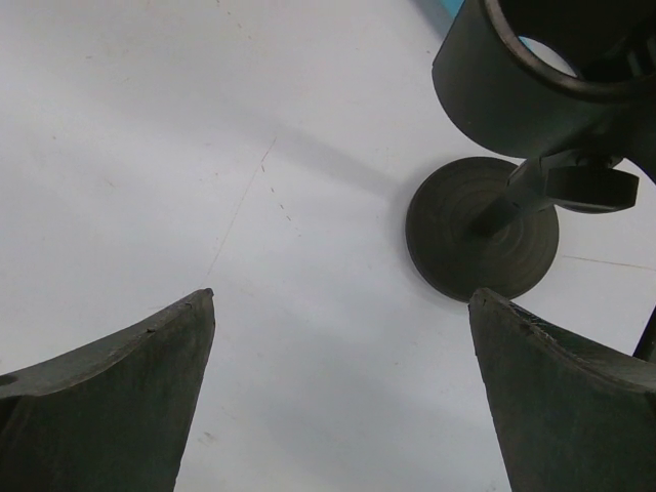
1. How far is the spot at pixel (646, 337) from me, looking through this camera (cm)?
30.2cm
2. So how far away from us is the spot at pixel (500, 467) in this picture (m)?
0.300m
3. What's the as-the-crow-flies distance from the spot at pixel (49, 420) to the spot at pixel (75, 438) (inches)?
0.3in
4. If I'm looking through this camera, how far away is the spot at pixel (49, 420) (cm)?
6.8cm
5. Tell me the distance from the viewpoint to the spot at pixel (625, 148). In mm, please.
123mm
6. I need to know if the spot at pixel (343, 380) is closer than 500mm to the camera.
yes
